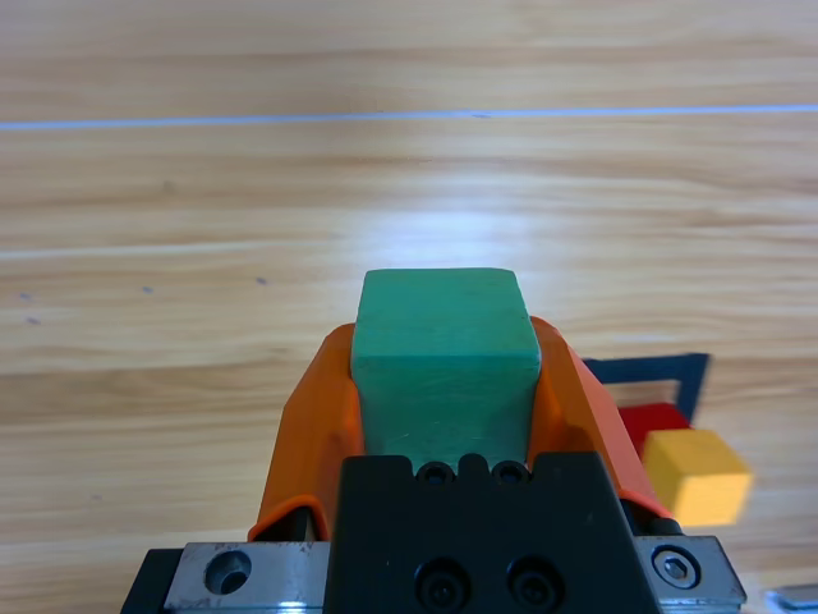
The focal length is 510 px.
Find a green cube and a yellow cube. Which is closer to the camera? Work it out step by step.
Green cube: pixel (444, 362), depth ≈ 10.4 cm
Yellow cube: pixel (697, 477), depth ≈ 27.6 cm
Depths: 10.4 < 27.6
Closer to the camera: green cube
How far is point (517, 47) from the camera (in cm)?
25.5
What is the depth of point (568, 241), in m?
0.299
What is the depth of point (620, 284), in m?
0.313
